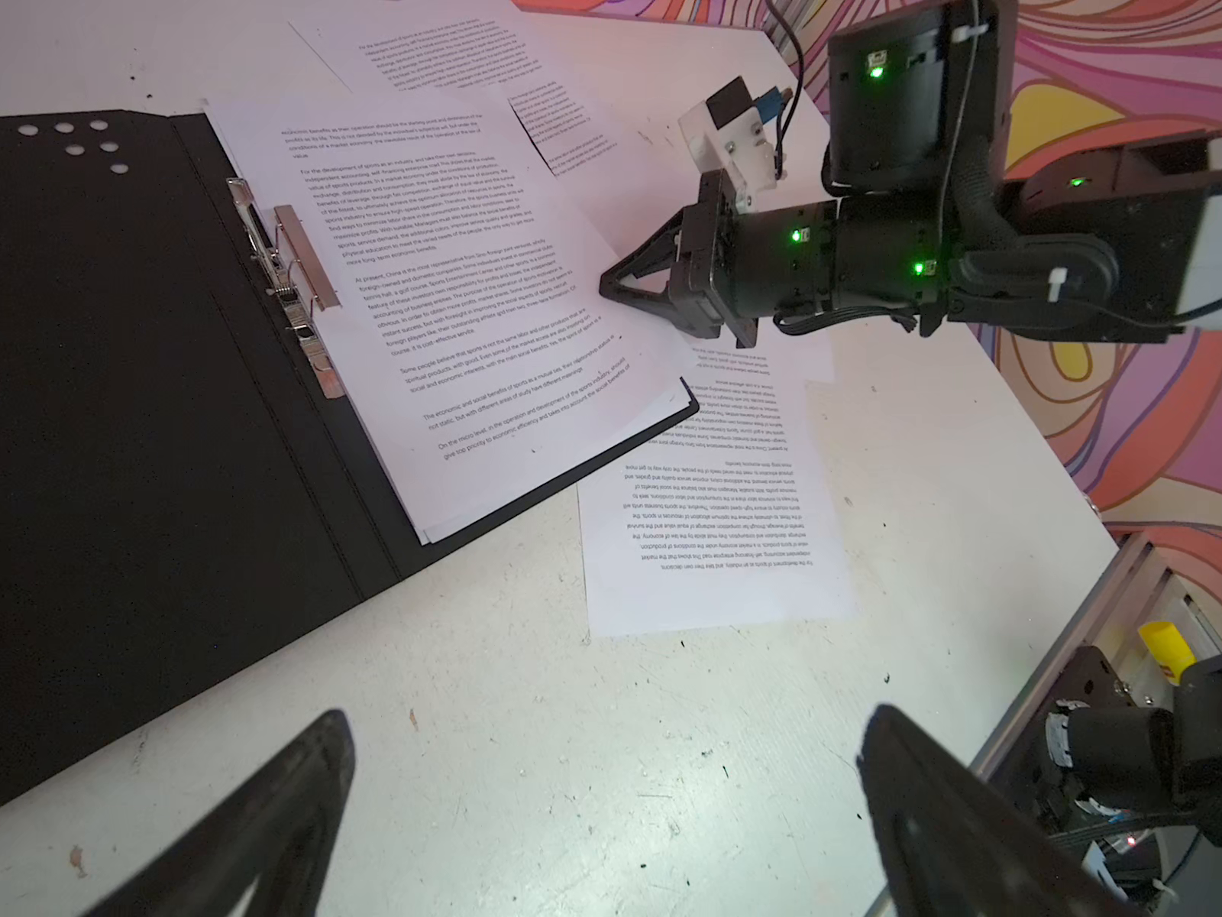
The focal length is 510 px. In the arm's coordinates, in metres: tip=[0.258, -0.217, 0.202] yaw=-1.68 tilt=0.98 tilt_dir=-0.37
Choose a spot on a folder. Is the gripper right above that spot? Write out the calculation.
Folder: at (102, 398)
Going straight down, the gripper lands at: (454, 734)
Gap right in the image: about -0.182 m
Gap up in the image: about 0.134 m
Image right, in the arm's axes = (cos(yaw), sin(yaw)) = (cos(-1.68), sin(-1.68)) = (-0.109, -0.994)
Image up, in the arm's axes = (-sin(yaw), cos(yaw)) = (0.994, -0.109)
Move = gap right * image right + gap up * image up = -0.182 * (-0.109, -0.994) + 0.134 * (0.994, -0.109) = (0.153, 0.166) m
Goal = tip + move = (0.258, -0.217) + (0.153, 0.166) = (0.411, -0.051) m
Length of the move = sqrt(0.153^2 + 0.166^2) = 0.226 m
Lined up (within 0.02 m)? 0.226 >= 0.02, so no
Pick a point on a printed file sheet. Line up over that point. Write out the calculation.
Printed file sheet: at (469, 318)
Going straight down, the gripper lands at: (454, 734)
Gap right in the image: about -0.019 m, after correcting for the viewing angle (in raw pixels, the point is right of the landing spot)
Gap up in the image: about 0.229 m
Image right, in the arm's axes = (cos(yaw), sin(yaw)) = (cos(-1.68), sin(-1.68)) = (-0.109, -0.994)
Image up, in the arm's axes = (-sin(yaw), cos(yaw)) = (0.994, -0.109)
Move = gap right * image right + gap up * image up = -0.019 * (-0.109, -0.994) + 0.229 * (0.994, -0.109) = (0.230, -0.006) m
Goal = tip + move = (0.258, -0.217) + (0.230, -0.006) = (0.488, -0.223) m
Length of the move = sqrt(0.230^2 + (-0.006)^2) = 0.230 m
Lined up before the move (within 0.02 m)? 0.230 >= 0.02, so no
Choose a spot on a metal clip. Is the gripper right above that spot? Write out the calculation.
Metal clip: at (293, 262)
Going straight down, the gripper lands at: (454, 734)
Gap right in the image: about -0.122 m
Gap up in the image: about 0.228 m
Image right, in the arm's axes = (cos(yaw), sin(yaw)) = (cos(-1.68), sin(-1.68)) = (-0.109, -0.994)
Image up, in the arm's axes = (-sin(yaw), cos(yaw)) = (0.994, -0.109)
Move = gap right * image right + gap up * image up = -0.122 * (-0.109, -0.994) + 0.228 * (0.994, -0.109) = (0.240, 0.096) m
Goal = tip + move = (0.258, -0.217) + (0.240, 0.096) = (0.498, -0.121) m
Length of the move = sqrt(0.240^2 + 0.096^2) = 0.258 m
Lined up (within 0.02 m)? 0.258 >= 0.02, so no
